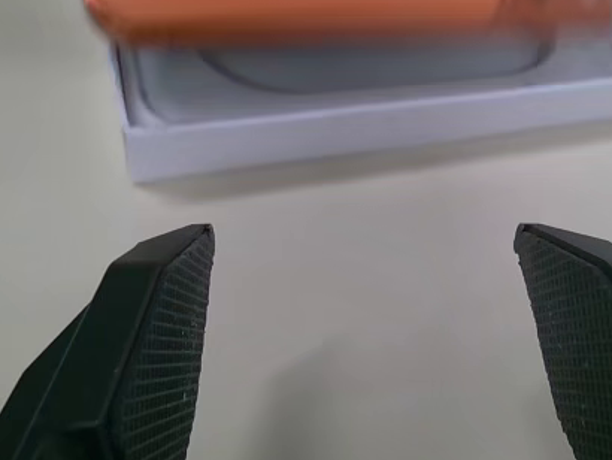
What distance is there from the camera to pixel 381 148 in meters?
0.188

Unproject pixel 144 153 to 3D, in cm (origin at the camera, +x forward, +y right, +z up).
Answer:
(16.3, -4.5, 2.1)

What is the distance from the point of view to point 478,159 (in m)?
0.192

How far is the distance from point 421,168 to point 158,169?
0.081 m

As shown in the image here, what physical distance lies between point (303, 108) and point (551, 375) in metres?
0.124

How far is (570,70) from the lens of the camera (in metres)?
0.220

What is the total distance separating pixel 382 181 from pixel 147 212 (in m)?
0.070

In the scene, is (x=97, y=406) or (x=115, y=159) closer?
(x=97, y=406)

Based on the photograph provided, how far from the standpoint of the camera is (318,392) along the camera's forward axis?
0.426ft

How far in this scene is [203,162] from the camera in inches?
6.75

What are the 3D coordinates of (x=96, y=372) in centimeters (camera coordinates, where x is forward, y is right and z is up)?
(6.2, -2.2, -1.5)

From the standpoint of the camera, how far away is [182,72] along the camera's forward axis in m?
0.189

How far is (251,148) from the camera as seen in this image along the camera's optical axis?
17.4 centimetres

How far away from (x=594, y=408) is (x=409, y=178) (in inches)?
4.52

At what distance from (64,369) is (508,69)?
196mm

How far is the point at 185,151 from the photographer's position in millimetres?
167

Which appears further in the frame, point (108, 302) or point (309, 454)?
point (309, 454)

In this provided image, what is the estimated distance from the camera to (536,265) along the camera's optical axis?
9.6cm

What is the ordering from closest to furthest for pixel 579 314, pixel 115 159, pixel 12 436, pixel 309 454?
pixel 12 436 < pixel 579 314 < pixel 309 454 < pixel 115 159

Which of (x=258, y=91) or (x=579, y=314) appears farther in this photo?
(x=258, y=91)

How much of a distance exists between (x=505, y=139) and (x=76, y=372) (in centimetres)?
17.1

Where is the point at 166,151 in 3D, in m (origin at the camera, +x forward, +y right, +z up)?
(0.165, -0.039, 0.022)

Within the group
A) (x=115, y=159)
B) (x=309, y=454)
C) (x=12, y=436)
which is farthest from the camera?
(x=115, y=159)
